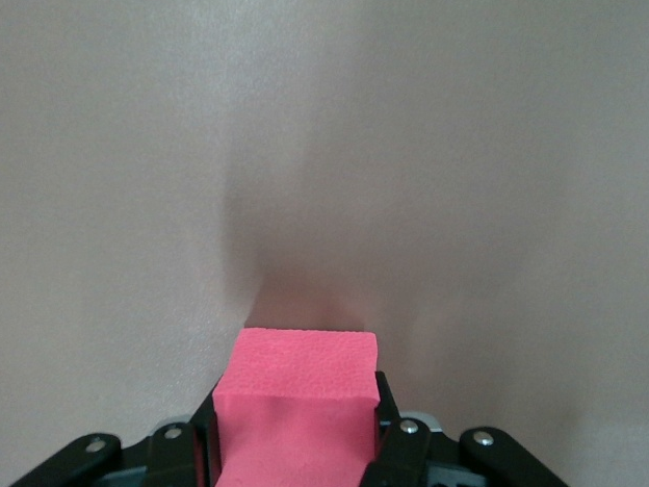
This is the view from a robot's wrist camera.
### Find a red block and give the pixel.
(296,408)

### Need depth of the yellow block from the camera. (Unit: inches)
This image doesn't seem to have a yellow block in it.

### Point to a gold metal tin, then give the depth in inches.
I'd need a view that shows the gold metal tin, and this one doesn't.

